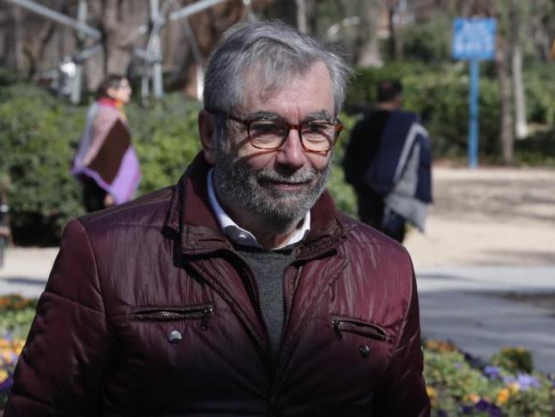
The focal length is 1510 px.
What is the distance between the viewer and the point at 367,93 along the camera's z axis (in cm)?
3973

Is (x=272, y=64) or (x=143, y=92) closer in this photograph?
(x=272, y=64)

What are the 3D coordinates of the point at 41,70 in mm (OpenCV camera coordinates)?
(-9646, -5640, 62000)

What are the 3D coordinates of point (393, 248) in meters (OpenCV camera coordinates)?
(0.21, 0.07, 2.79)

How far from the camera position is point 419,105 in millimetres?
36688

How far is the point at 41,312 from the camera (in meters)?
2.65

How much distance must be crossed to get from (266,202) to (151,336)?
301mm

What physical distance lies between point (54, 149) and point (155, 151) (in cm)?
102

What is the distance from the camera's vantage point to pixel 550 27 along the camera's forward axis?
7887 cm

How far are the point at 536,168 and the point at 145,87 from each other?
12.4 m

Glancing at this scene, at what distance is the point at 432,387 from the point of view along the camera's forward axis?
7.08m

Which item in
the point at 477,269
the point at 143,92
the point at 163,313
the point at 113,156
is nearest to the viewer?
the point at 163,313

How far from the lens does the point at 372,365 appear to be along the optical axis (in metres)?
2.67

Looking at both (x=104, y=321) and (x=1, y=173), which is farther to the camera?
(x=1, y=173)

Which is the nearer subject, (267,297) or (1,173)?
(267,297)

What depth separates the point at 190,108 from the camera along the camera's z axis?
1749 centimetres

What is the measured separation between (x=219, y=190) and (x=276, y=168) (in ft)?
0.45

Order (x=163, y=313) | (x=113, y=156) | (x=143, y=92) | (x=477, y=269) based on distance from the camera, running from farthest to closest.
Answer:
(x=143, y=92) → (x=477, y=269) → (x=113, y=156) → (x=163, y=313)

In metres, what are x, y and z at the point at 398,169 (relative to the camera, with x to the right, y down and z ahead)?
(0.79, -0.25, 9.88)

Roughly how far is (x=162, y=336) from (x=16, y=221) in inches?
514

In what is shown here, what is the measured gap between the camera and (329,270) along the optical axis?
2.67m

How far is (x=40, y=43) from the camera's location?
61468 millimetres

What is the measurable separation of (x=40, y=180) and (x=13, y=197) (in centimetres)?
39
